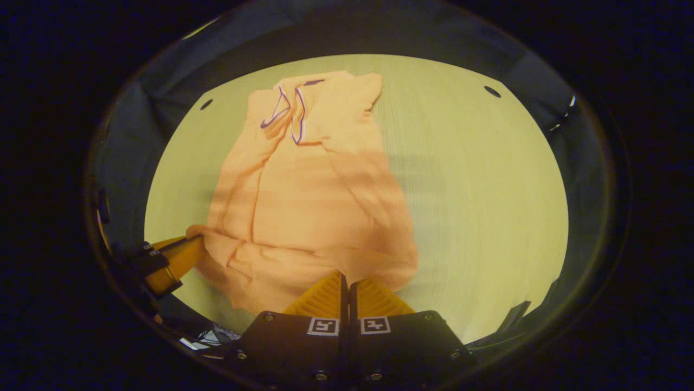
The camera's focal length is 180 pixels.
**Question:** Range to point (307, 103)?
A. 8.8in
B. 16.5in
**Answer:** A

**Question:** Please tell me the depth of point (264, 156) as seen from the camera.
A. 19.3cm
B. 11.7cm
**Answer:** A

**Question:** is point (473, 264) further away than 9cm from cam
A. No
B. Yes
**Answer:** B

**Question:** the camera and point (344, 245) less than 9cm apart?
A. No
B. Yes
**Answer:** A

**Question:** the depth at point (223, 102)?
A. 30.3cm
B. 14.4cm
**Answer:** A

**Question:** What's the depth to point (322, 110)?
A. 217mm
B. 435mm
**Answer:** A

